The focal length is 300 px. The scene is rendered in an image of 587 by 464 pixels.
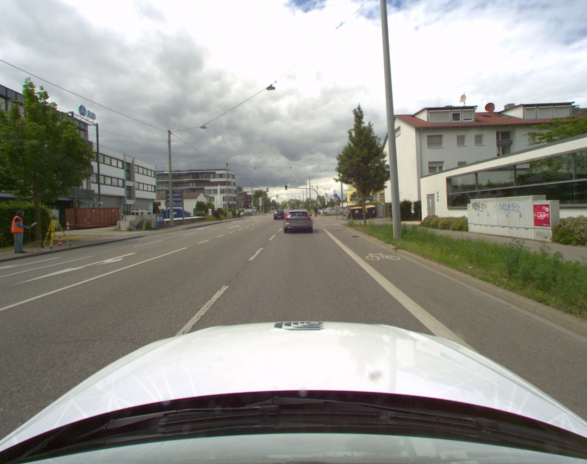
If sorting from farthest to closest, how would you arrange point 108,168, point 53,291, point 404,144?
point 108,168
point 404,144
point 53,291

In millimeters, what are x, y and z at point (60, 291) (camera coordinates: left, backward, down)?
(4298, -5701, 1062)

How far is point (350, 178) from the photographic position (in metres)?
21.6

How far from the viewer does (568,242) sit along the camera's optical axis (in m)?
9.61

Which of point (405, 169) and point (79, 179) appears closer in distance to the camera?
point (79, 179)

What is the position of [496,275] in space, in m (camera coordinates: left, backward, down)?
(-3.90, -5.85, 0.81)

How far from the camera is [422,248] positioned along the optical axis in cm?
919

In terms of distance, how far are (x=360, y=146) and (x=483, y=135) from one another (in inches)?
716

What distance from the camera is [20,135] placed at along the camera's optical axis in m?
16.0

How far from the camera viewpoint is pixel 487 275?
593 centimetres

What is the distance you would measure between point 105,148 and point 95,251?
47.6m

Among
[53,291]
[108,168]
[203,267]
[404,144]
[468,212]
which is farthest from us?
[108,168]

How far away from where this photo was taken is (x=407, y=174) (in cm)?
3311

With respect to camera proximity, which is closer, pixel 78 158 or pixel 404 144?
pixel 78 158

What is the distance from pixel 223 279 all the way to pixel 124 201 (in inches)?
2365

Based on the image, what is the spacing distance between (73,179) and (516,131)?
39.1 meters

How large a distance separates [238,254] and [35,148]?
1398 centimetres

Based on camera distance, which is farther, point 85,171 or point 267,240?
point 85,171

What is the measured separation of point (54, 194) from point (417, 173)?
98.5 feet

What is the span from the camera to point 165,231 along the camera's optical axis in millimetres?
25580

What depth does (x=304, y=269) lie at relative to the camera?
739 cm

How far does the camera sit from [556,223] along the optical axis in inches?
400

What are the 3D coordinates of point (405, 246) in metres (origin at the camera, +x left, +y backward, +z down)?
(-3.72, -10.06, 0.45)
